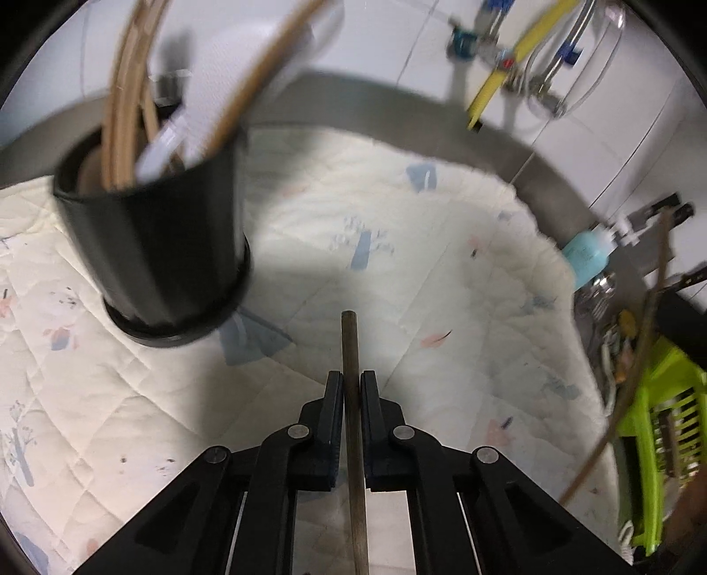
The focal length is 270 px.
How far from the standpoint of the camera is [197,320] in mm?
139

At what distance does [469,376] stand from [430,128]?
28.1 centimetres

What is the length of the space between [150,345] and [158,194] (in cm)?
10.5

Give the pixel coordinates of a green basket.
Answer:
[654, 420]

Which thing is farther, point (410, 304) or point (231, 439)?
point (410, 304)

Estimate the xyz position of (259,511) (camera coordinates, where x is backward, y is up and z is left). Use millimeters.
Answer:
(-47, -47, 22)

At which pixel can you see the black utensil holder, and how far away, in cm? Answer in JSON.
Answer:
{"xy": [164, 252], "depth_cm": 8.8}

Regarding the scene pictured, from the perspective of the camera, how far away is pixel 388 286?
0.213m

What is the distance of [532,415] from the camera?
189 millimetres

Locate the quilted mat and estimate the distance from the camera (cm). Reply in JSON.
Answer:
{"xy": [442, 266], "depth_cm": 24.7}

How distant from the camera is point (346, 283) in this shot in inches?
7.95

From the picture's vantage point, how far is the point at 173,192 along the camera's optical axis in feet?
0.233

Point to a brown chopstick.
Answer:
(349, 341)

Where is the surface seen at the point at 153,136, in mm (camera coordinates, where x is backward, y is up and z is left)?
(-98, 95, 112)

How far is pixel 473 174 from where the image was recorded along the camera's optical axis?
1.076 ft

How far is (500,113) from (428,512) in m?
0.466

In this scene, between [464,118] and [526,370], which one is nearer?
[526,370]

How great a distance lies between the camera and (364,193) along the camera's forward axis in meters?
0.265

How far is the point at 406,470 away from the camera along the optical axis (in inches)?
2.67

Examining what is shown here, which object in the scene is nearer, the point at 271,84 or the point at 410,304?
the point at 271,84

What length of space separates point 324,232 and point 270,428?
0.514ft
